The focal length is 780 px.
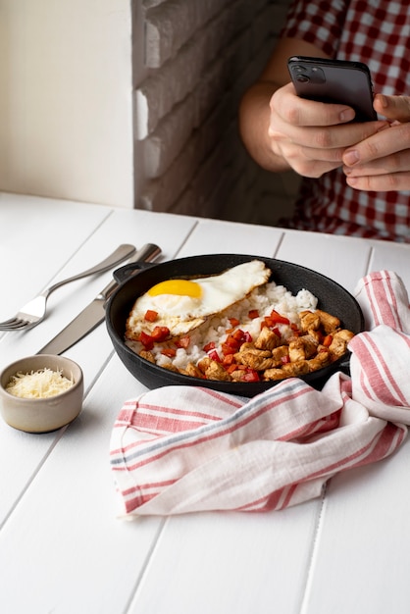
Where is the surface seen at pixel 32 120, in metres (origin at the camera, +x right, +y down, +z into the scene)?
(-0.36, -0.39, 1.63)

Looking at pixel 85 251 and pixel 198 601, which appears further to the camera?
pixel 85 251

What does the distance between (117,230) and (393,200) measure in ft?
2.28

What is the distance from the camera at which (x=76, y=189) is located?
1664mm

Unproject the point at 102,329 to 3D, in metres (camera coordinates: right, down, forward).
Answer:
(-0.16, 0.03, 1.19)

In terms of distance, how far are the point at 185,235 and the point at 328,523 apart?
0.81 metres

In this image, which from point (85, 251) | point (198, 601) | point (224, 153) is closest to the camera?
point (198, 601)

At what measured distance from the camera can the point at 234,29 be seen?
7.42 ft

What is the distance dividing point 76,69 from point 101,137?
0.14 meters

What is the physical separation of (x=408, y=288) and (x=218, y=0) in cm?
108

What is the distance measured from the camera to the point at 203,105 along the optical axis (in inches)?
79.7

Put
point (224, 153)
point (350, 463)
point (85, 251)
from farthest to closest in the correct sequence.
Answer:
point (224, 153)
point (85, 251)
point (350, 463)

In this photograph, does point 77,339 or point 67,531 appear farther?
point 77,339

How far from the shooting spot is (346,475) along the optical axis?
900 mm

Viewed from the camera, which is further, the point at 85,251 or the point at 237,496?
the point at 85,251

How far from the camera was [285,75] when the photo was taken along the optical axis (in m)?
1.92

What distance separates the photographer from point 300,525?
2.72 feet

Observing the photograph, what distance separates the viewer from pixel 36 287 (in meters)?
1.31

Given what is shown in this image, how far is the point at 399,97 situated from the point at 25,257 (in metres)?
0.72

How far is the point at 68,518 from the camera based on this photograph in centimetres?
83

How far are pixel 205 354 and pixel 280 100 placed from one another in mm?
528

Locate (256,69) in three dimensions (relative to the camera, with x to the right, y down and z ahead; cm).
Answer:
(17, -78, 254)

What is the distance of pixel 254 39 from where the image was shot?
2.48 m
